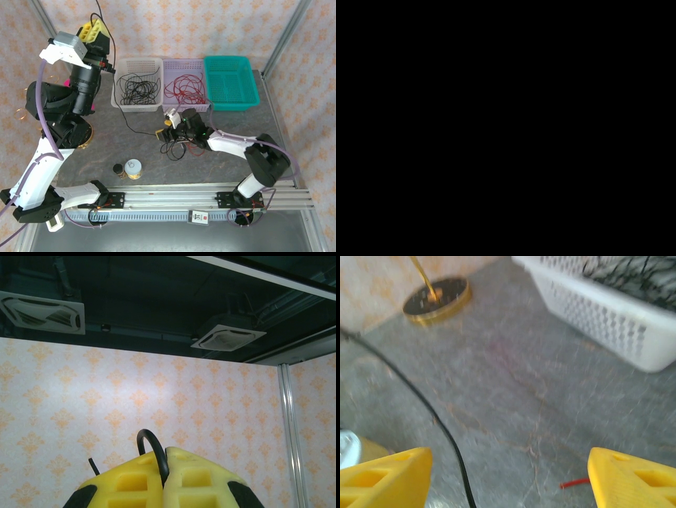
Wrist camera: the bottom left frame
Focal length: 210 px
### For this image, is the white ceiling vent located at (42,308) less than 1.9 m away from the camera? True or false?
false

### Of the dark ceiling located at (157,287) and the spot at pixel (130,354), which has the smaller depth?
spot at pixel (130,354)

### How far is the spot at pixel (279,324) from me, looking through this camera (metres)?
3.41

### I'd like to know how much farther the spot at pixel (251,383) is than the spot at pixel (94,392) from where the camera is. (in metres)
0.22

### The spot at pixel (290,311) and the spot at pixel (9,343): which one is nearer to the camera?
spot at pixel (9,343)

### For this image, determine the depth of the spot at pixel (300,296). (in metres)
2.68

